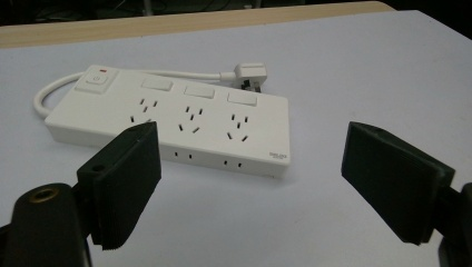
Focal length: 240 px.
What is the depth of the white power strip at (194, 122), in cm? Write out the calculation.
True size ≈ 21.3 cm
Opposite edges: (61, 100), (288, 139)
Apparent size = sqrt((288 - 61)^2 + (139 - 100)^2) = 230 px
Depth = focal length * true size / apparent size = 240 * 21.3 / 230 = 22.2 cm
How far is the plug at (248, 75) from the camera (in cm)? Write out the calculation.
True size ≈ 3.4 cm
Opposite edges: (236, 75), (266, 77)
Apparent size = sqrt((266 - 236)^2 + (77 - 75)^2) = 30 px
Depth = focal length * true size / apparent size = 240 * 3.4 / 30 = 27.2 cm
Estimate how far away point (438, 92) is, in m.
0.343
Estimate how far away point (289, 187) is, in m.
0.220
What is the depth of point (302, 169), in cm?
23.3
